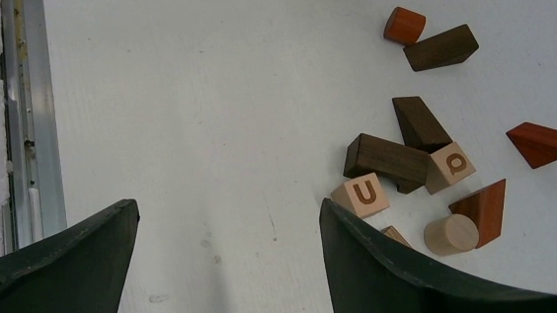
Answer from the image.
Q1. If a robot asked for the item further right, in the camera's view, chose wrongly, which did it take, the tan block at x=360, y=195 or the dark brown block at x=451, y=47?
A1. the tan block

Q2. From the camera's view, to catch the tan cylinder at x=451, y=235 before it topples sideways into the tan block at x=360, y=195, put the support on its right or left side?
A2. left

Q3. Which way, right or left, would I slide the gripper in a photo edit to move it away from the tan cylinder at x=451, y=235?
A3. left

